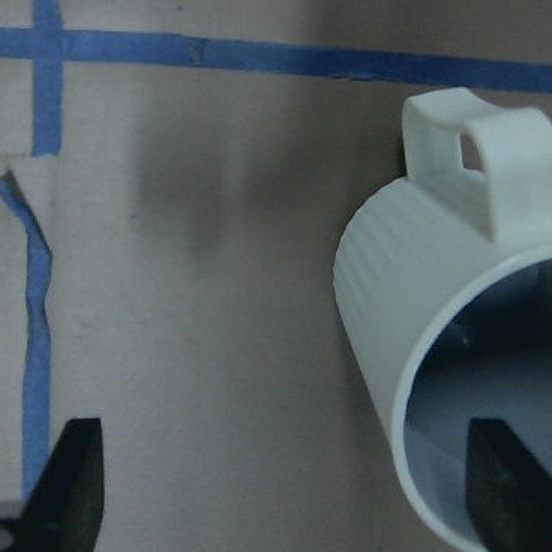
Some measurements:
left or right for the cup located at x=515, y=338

right

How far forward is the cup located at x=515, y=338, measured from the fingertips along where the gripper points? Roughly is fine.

4 inches

